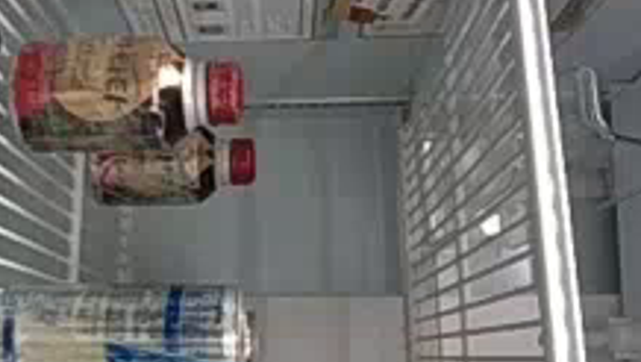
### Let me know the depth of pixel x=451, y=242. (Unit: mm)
495 mm

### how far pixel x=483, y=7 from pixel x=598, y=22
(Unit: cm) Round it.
15 cm

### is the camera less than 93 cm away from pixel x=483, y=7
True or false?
true

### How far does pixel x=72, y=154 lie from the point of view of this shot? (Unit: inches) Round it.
18 in

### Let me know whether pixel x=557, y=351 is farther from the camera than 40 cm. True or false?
false

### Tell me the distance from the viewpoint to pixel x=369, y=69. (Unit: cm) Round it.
58 cm

